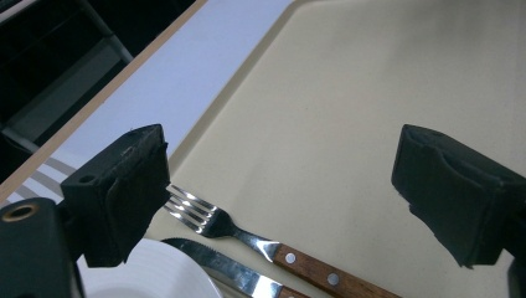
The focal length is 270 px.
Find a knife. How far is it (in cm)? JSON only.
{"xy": [227, 270], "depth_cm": 17.6}
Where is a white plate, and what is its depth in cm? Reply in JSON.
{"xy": [159, 273], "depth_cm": 16.3}
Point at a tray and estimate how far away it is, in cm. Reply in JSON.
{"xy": [360, 67], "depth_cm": 26.4}
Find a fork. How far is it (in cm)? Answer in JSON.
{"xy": [200, 214], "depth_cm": 21.4}
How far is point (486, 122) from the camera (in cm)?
18.4
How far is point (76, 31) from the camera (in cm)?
151.3
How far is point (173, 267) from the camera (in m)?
0.161
